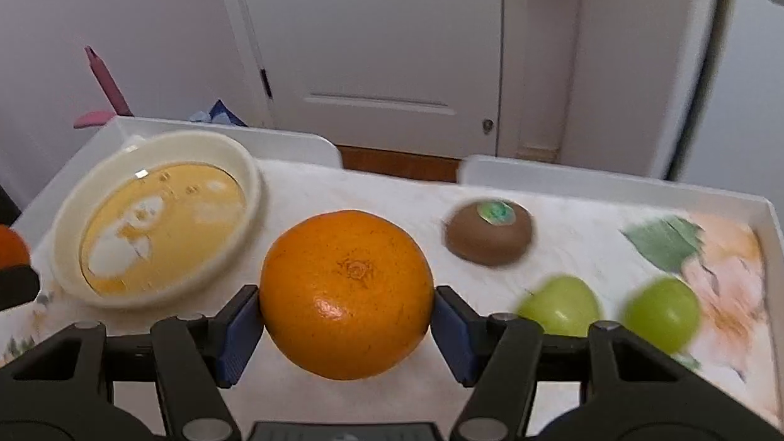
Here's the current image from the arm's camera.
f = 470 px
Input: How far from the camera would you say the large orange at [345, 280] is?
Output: ~4.8 in.
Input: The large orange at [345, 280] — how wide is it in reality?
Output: ~1.9 in.
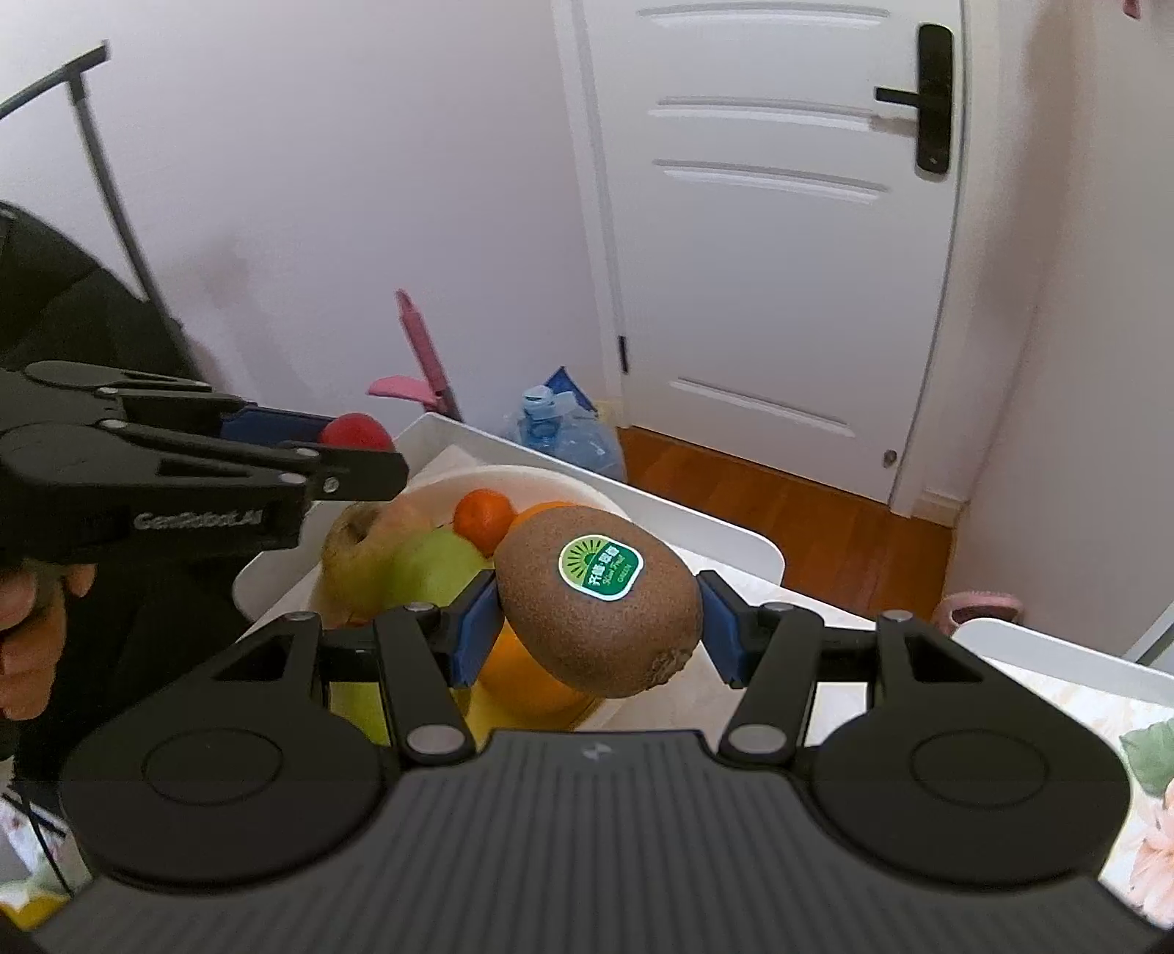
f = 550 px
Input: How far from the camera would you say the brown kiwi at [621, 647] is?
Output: ~4.3 in.
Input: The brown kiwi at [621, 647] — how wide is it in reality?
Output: ~2.0 in.
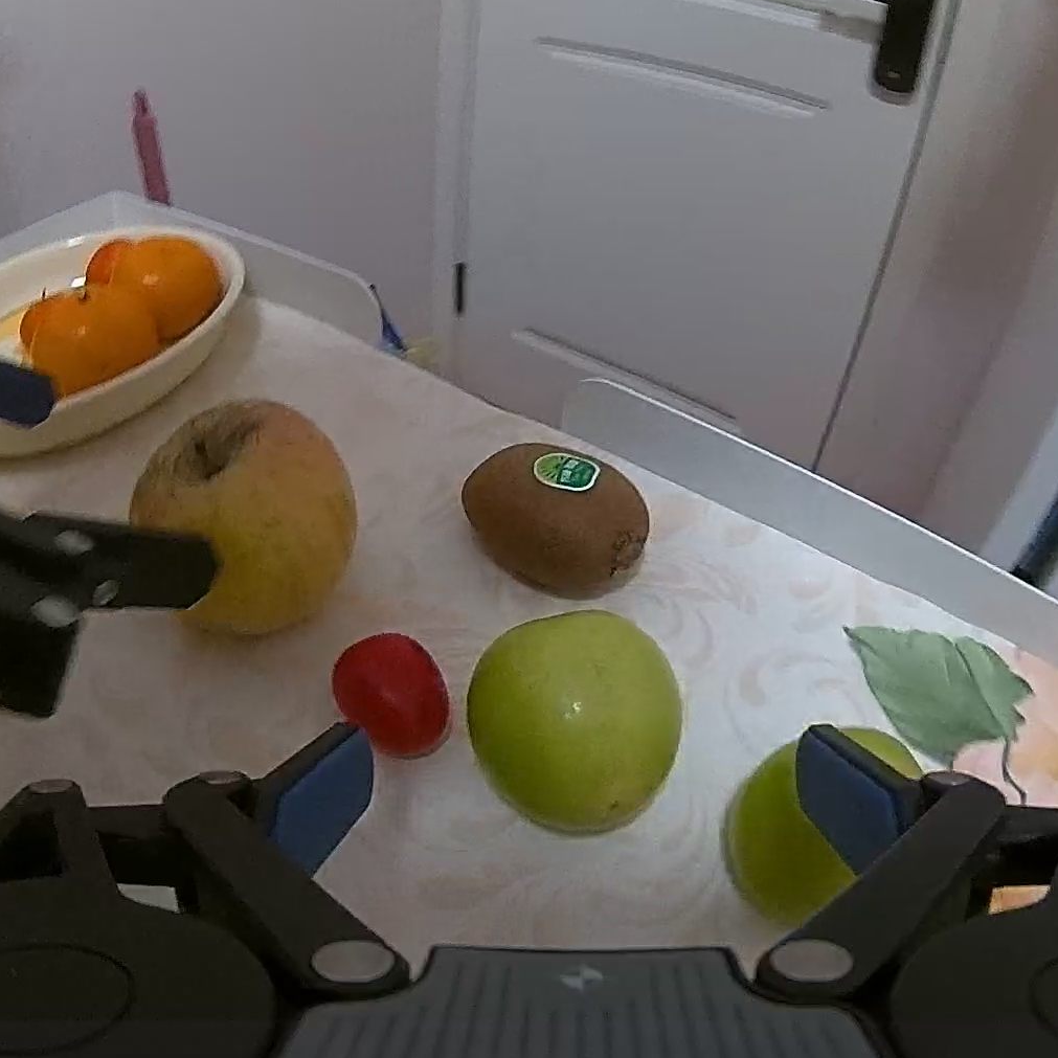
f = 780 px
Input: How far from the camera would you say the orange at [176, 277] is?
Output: ~12.6 in.
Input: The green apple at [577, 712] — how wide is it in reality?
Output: ~2.1 in.
